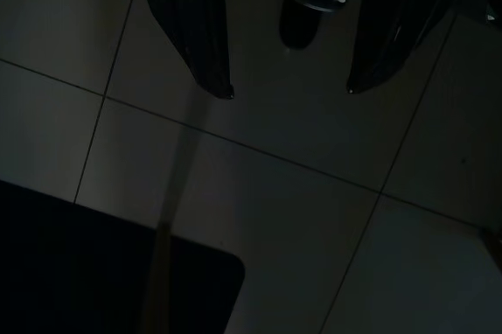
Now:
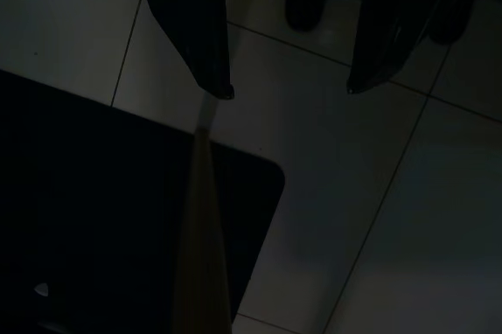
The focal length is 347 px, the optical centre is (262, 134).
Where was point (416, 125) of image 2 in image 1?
[369, 219]
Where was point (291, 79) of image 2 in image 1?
[250, 179]
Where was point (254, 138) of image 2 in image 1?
[215, 232]
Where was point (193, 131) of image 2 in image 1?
[155, 226]
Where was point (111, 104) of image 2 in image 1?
[74, 201]
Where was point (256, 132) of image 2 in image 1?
[217, 227]
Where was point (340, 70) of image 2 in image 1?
[297, 171]
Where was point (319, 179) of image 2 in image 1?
[278, 269]
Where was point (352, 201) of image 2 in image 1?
[310, 288]
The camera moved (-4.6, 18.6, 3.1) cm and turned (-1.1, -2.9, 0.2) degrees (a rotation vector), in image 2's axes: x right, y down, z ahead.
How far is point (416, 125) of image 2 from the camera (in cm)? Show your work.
Same point in image 1: (369, 219)
Lens distortion: small
With the camera's turn undone = (369, 219) rotated by (1.1, 2.9, -0.2) degrees = (388, 213)
Parallax in y = 213 - 125 = 88 px
Pixels from centre = 213 - 134 = 79 px
Depth = (focal length * move down - pixels from centre * move ahead) / parallax = (347 * 18.6 - 79 * 3.1) / 88 = (6454.2 - 244.9) / 88 = 6209.3 / 88 = 70.6 cm
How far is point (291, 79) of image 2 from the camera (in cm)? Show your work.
Same point in image 1: (250, 179)
Lens distortion: small
With the camera's turn undone = (250, 179) rotated by (1.1, 2.9, -0.2) degrees = (268, 172)
Parallax in y = 172 - 79 = 93 px
Pixels from centre = 172 - 134 = 38 px
Depth = (focal length * move down - pixels from centre * move ahead) / parallax = (347 * 18.6 - 38 * 3.1) / 93 = (6454.2 - 117.8) / 93 = 6336.4 / 93 = 68.1 cm
